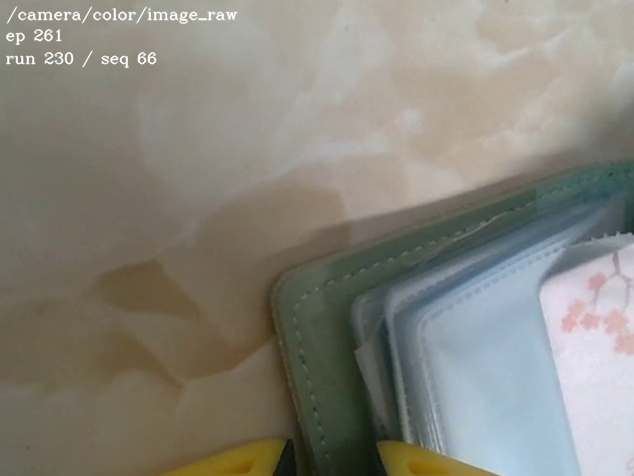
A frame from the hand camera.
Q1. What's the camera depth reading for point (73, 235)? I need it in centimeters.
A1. Somewhere near 7.1 cm.

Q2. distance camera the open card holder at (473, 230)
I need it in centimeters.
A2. It's 10.0 cm away.

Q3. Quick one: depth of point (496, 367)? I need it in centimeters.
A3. It's roughly 9.2 cm from the lens.

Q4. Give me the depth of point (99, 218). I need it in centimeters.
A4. Roughly 7.2 cm.

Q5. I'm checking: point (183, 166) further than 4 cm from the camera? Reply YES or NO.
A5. YES

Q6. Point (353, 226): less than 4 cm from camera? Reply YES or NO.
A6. NO

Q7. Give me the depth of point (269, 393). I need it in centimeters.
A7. It's about 8.8 cm away.

